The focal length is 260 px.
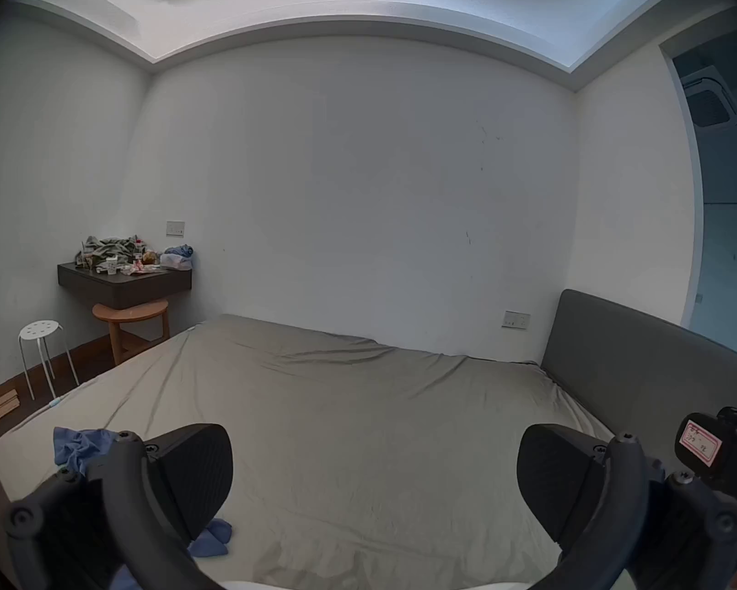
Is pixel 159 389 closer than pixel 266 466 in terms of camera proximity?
No

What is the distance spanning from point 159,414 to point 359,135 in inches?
58.90

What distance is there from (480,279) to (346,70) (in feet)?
4.75

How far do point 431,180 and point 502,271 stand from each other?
24.60 inches

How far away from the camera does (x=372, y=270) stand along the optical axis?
136.8 centimetres

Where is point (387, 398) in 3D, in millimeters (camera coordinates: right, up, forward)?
(70, -382, 907)

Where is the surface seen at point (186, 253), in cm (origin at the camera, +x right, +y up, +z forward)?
(-112.8, 26.2, 135.2)

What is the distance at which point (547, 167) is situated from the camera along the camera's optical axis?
1160mm

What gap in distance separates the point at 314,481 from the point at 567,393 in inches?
49.52

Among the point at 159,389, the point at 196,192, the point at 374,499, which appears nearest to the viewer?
the point at 374,499

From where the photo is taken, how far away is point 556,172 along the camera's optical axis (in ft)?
3.80

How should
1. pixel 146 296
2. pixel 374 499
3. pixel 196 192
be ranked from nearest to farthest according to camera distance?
pixel 374 499
pixel 146 296
pixel 196 192

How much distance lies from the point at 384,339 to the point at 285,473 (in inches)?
39.10

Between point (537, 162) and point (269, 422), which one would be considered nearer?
point (269, 422)

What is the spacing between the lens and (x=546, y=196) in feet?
3.93

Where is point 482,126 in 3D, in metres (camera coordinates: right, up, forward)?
(0.631, 0.940, 1.164)

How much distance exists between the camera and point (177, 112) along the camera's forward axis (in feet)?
4.04

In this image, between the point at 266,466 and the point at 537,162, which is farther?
the point at 537,162

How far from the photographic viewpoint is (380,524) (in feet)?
1.33

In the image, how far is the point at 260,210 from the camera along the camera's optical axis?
134.8 cm

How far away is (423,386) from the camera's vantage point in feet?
3.38

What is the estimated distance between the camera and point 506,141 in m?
1.17

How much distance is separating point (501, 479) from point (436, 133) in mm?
1529
